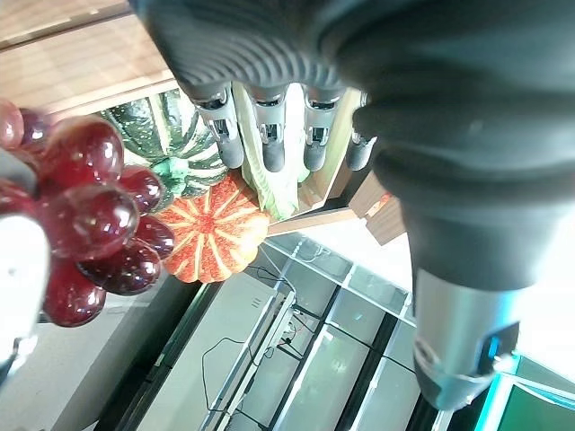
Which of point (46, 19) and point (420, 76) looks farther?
point (46, 19)

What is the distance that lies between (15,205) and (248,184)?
38.5cm

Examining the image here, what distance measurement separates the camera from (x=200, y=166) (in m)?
0.319

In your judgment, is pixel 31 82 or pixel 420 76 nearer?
pixel 420 76

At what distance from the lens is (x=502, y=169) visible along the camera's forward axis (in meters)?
0.043

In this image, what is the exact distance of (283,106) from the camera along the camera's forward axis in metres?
0.126

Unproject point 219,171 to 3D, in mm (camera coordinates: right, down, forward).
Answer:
(-92, -76, 351)

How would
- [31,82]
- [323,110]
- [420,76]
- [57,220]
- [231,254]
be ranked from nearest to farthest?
1. [420,76]
2. [57,220]
3. [323,110]
4. [31,82]
5. [231,254]

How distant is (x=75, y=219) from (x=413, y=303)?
0.287ft

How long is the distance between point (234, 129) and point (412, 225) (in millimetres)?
113

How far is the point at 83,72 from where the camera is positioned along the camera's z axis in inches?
7.45

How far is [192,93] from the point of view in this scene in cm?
9.7

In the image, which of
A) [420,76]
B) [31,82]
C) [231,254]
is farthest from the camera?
[231,254]

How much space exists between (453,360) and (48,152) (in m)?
0.117

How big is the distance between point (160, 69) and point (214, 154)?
0.410 feet

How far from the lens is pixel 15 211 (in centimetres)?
6.7

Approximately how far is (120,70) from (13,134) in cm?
11.4

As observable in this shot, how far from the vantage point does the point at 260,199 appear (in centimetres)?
45.7

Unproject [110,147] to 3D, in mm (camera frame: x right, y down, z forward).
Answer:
(-53, -24, 82)

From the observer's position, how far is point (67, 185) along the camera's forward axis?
7.7cm

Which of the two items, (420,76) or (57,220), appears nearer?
(420,76)

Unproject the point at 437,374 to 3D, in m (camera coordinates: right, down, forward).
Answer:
(0.034, 0.033, 0.066)

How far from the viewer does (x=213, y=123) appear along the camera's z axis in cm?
13.2
